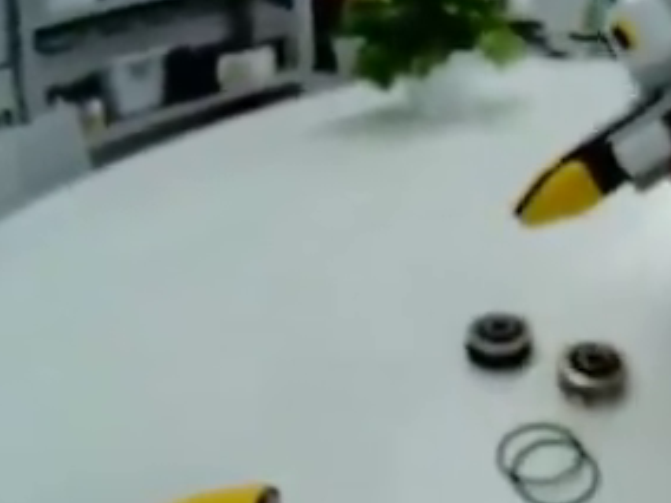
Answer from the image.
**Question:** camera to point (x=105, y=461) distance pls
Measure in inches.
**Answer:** 11.3 inches

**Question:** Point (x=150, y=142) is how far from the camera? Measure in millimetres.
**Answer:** 2572 millimetres

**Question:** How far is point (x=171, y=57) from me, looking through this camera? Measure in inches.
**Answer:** 89.8 inches

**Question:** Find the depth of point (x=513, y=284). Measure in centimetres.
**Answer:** 37.4 centimetres

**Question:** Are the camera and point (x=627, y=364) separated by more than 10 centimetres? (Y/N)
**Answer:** Y

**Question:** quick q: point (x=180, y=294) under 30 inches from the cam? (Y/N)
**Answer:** Y

